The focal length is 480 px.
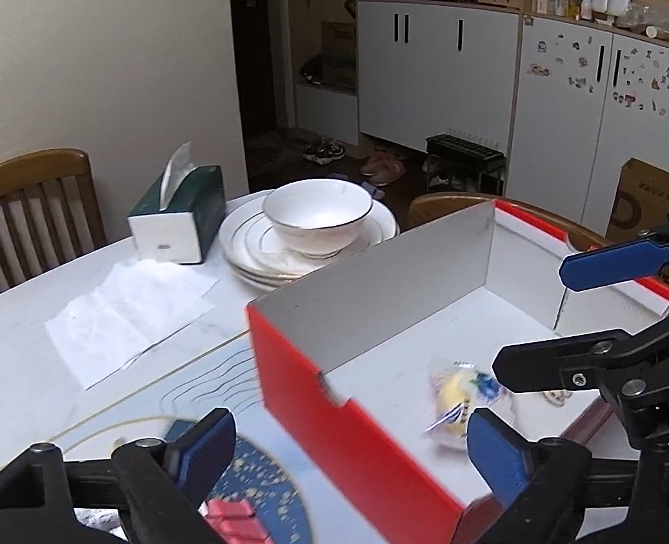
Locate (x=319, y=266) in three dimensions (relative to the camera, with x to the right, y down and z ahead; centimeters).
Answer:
(-1.7, -0.6, 52.1)

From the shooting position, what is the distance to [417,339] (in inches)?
17.93

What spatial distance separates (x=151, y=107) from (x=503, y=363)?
1268mm

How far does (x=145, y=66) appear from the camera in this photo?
1.134m

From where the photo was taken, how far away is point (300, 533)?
0.296 m

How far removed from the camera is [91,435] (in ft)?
1.200

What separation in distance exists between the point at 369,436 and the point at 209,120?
127.0 cm

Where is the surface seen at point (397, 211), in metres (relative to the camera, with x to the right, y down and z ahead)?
(0.301, -0.295, 2.323)

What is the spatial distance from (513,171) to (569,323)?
1.815 metres

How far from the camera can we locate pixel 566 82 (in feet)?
5.542

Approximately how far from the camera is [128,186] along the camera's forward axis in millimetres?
1251

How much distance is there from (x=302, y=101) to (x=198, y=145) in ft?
6.283

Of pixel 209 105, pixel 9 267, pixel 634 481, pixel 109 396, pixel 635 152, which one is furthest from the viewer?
pixel 635 152

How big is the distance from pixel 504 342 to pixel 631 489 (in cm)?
38.6

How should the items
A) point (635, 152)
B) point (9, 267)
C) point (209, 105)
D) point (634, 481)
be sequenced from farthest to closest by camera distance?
point (635, 152), point (209, 105), point (9, 267), point (634, 481)

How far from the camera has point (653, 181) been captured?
1433 mm

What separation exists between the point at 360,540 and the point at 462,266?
0.289m

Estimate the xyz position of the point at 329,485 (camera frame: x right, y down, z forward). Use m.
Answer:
(-0.004, 0.155, 0.329)

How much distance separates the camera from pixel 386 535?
0.284 meters

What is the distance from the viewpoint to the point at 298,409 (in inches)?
12.80

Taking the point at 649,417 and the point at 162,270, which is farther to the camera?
the point at 162,270

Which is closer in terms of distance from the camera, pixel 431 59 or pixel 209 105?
pixel 209 105
